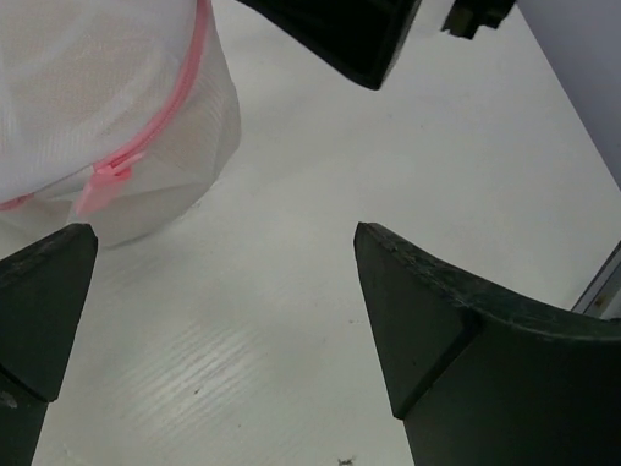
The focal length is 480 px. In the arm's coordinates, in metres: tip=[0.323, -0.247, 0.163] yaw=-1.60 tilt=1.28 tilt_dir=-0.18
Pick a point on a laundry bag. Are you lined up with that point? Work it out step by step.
Laundry bag: at (39, 73)
Spot straight below the gripper: (114, 289)
Offset right in the picture ~ -0.060 m
Offset up in the picture ~ 0.054 m
Picture right, in the arm's axes = (cos(yaw), sin(yaw)) = (cos(-1.60), sin(-1.60)) = (-0.029, -1.000)
Picture up, in the arm's axes = (-sin(yaw), cos(yaw)) = (1.000, -0.029)
Move = offset right * picture right + offset up * picture up = -0.060 * (-0.029, -1.000) + 0.054 * (1.000, -0.029) = (0.056, 0.058) m
New position = tip + move = (0.323, -0.247) + (0.056, 0.058) = (0.379, -0.189) m
Length of the move = sqrt(0.056**2 + 0.058**2) = 0.081 m
Lined up (within 0.02 m)? 0.081 >= 0.02, so no
